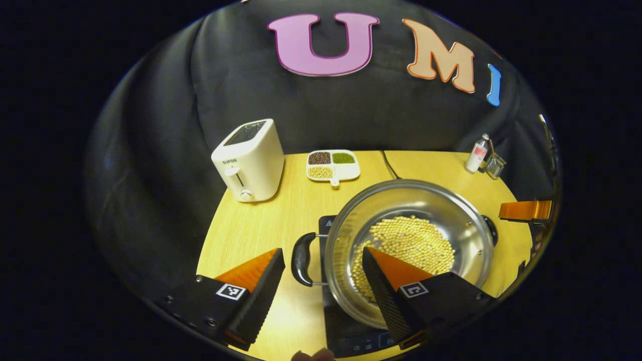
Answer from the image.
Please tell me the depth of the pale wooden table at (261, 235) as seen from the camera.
11.5 in, roughly.
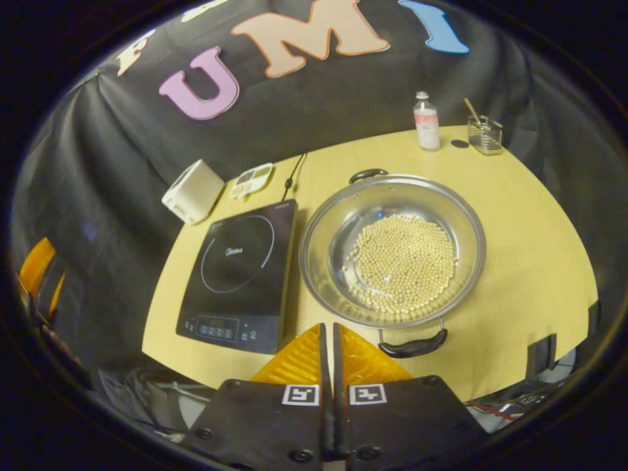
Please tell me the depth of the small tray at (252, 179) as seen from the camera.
27.1 in, roughly.
